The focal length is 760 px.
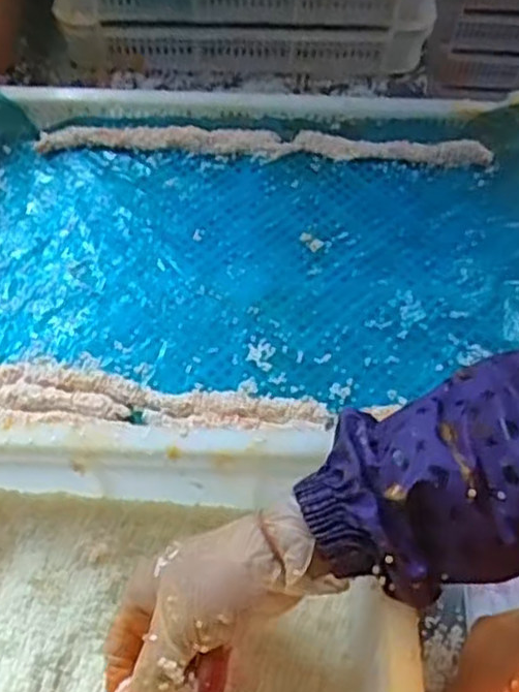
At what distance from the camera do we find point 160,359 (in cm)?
64.9

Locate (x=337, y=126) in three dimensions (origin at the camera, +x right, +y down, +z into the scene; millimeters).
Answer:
(79, -224, 777)

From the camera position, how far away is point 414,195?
0.759 metres

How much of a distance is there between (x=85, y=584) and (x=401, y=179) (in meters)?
0.492

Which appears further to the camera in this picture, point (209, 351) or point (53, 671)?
point (209, 351)

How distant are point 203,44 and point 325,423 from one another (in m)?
0.494

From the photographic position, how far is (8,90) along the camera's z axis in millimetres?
791

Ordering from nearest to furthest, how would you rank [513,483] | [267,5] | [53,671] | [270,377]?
[513,483] < [53,671] < [270,377] < [267,5]

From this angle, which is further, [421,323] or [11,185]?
[11,185]

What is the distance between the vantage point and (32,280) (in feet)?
2.295

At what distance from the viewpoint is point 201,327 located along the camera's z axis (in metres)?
0.667

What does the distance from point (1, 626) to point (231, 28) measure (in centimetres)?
65.6

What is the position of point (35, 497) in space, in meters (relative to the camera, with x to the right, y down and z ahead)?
(-0.158, 0.107, 0.530)

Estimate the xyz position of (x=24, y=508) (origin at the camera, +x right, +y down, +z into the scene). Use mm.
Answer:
(-165, 115, 528)

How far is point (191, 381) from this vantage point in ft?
2.097

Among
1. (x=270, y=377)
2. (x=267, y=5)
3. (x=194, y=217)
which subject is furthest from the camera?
(x=267, y=5)

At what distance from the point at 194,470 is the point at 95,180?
399 millimetres

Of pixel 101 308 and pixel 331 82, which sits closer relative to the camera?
pixel 101 308

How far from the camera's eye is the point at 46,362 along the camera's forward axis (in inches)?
25.31

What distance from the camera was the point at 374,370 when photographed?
2.118 feet

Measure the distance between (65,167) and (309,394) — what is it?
1.204 ft

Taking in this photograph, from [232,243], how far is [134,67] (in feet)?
1.027

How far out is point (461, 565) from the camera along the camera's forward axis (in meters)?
0.400
